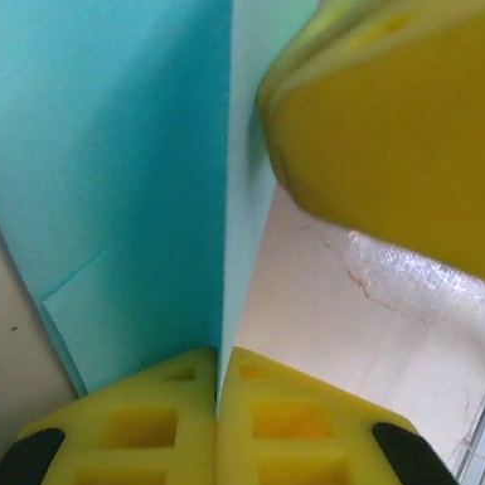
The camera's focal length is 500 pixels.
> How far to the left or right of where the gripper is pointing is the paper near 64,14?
0.020m left
